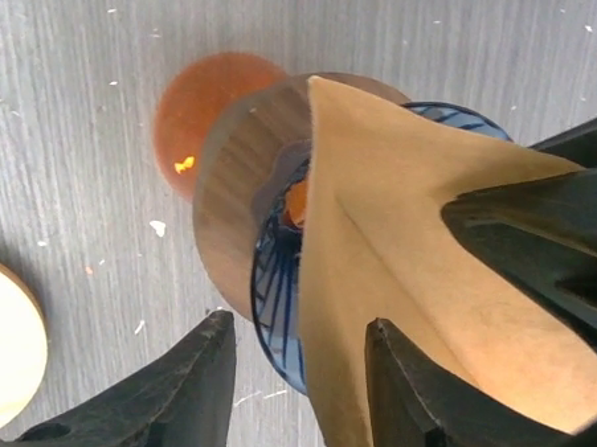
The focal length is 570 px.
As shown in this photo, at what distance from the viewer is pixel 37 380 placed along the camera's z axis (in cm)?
31.1

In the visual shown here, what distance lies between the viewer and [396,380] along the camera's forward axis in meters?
0.10

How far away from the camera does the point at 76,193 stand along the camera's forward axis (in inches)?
12.31

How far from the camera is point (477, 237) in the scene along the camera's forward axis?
0.450 feet

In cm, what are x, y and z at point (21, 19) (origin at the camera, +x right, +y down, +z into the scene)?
(-13.1, -9.6, 27.9)

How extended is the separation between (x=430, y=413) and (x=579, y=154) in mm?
81

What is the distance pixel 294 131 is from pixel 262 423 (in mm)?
289

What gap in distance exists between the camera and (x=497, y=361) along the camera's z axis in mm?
164

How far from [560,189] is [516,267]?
27mm

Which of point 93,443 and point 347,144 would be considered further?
point 347,144

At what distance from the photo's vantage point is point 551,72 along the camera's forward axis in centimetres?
40.2

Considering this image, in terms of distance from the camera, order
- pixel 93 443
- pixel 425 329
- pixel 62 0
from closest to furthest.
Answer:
1. pixel 93 443
2. pixel 425 329
3. pixel 62 0

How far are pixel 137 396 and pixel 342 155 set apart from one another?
0.07 meters

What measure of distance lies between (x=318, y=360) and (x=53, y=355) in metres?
0.25

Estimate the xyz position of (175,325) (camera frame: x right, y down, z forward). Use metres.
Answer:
(-0.077, 0.065, 0.360)

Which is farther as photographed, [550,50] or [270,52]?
[550,50]

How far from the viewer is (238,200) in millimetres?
183

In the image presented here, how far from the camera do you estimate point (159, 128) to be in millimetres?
315

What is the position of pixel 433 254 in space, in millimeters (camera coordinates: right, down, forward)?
(36, 8, 152)

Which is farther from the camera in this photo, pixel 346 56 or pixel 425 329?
pixel 346 56

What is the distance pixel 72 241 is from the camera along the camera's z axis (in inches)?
12.61

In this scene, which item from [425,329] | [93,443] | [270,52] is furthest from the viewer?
[270,52]

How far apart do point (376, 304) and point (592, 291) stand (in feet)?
0.18
